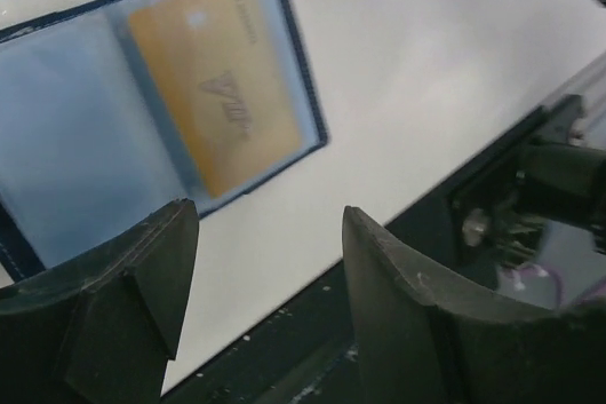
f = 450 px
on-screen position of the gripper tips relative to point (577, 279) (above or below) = above
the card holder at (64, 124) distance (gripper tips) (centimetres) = 8.1
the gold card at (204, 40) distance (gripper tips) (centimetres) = 8.0
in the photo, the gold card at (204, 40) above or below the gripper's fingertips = above
